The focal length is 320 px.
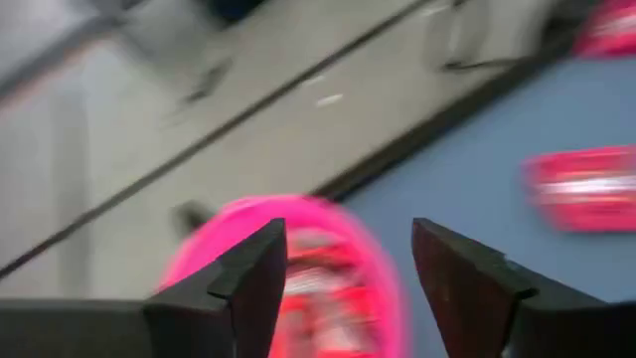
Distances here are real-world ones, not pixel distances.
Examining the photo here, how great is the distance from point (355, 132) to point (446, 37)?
653 millimetres

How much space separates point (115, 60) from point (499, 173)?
109.75 inches

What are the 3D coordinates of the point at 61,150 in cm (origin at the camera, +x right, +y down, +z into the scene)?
(-165.0, -20.0, 202.5)

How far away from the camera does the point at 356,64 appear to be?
63.29 inches

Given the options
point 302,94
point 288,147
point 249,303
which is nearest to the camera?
point 249,303

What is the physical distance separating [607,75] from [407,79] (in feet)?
4.01

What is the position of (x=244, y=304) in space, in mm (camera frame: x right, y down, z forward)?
(-15, 25, 66)

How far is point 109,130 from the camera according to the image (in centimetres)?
196.2

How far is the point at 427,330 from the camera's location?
249 mm

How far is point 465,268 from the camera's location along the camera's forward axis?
0.07 meters

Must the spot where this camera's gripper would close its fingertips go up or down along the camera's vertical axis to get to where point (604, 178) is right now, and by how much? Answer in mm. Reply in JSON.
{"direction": "up", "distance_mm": 22}

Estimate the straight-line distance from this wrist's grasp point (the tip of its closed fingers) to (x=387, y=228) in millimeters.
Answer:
196

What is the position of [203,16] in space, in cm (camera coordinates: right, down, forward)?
(-83.2, -117.4, 226.6)

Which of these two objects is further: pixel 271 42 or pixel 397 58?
pixel 271 42

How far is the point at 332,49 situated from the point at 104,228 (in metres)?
1.49

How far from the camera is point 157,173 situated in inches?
65.68

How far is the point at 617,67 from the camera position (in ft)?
0.99

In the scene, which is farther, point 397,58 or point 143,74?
point 143,74

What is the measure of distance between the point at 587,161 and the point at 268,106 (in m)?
1.51

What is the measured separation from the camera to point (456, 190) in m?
0.29

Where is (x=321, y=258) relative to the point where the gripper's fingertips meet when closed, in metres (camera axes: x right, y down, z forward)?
(-0.009, 0.031, 0.101)

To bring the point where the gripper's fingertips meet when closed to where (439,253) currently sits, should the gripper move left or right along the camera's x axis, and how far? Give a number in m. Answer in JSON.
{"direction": "right", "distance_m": 0.021}

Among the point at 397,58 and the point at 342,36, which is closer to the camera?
the point at 397,58

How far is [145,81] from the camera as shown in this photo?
2102mm

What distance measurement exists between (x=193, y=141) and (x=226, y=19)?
89.7 cm

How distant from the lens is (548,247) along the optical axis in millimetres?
251

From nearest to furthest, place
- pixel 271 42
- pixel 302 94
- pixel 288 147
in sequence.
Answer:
pixel 288 147, pixel 302 94, pixel 271 42
